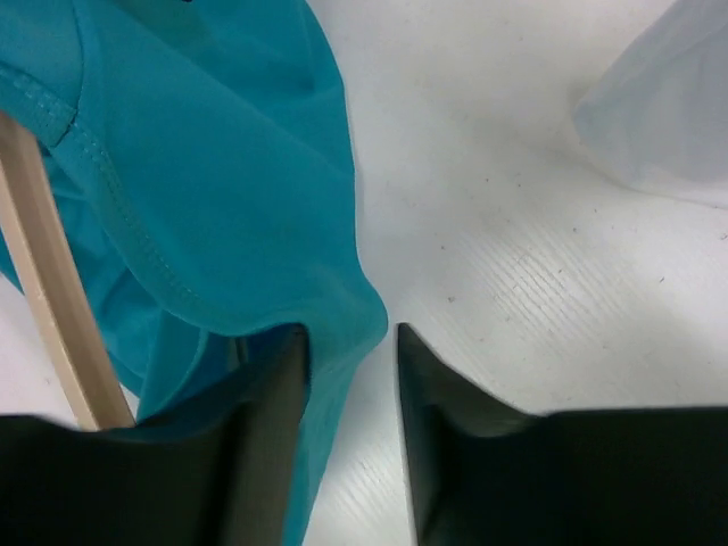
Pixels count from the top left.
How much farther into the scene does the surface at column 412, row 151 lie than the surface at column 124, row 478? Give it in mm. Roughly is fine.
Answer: 262 millimeters
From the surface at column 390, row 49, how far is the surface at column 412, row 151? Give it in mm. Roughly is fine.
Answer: 75 millimeters
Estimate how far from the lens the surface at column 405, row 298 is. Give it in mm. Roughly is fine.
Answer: 304 millimeters
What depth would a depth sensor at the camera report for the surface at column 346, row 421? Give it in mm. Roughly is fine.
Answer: 306 millimeters
